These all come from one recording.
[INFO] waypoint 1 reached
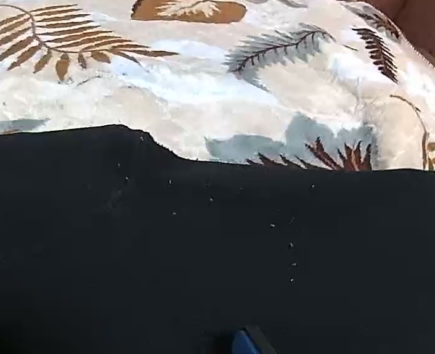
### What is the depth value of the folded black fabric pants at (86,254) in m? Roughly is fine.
Around 0.12 meters

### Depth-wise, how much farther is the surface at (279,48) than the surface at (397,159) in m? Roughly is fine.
Around 0.12 meters

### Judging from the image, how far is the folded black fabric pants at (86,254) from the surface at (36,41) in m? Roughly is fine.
Around 0.22 meters

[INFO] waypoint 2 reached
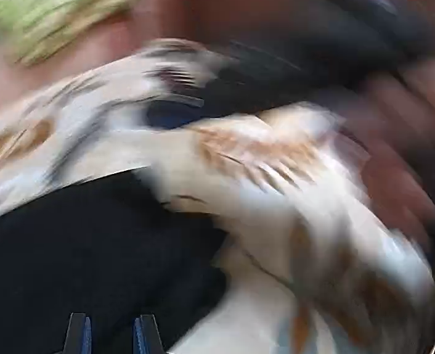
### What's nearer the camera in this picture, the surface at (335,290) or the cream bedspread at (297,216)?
The surface at (335,290)

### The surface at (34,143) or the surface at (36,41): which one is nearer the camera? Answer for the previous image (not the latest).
The surface at (34,143)

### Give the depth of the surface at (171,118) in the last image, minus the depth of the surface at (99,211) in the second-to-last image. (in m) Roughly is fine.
0.09 meters

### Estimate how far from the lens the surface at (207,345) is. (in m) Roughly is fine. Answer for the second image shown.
Around 0.22 meters

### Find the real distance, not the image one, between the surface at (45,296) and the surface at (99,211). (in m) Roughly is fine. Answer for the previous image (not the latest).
Around 0.04 meters

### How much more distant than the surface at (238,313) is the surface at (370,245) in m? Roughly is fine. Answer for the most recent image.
Around 0.05 meters

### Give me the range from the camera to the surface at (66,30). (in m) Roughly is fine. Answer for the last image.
Around 0.65 meters

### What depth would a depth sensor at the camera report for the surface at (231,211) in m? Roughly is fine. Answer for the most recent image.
Around 0.33 meters

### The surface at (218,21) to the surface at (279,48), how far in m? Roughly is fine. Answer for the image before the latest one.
Around 0.07 meters

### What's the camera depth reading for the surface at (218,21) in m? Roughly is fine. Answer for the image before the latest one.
Around 0.39 meters

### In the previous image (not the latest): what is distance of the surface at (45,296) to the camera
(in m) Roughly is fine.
Around 0.11 meters

